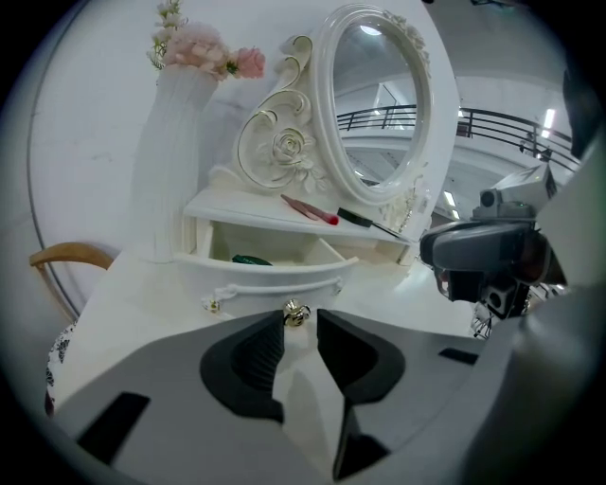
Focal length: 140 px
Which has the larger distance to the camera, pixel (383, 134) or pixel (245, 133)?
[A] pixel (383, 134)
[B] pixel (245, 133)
A
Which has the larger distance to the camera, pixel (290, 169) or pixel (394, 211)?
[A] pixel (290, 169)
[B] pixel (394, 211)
B
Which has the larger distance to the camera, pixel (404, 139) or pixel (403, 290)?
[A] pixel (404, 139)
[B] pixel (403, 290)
A
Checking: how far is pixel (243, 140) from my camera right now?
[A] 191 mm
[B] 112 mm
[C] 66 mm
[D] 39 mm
A
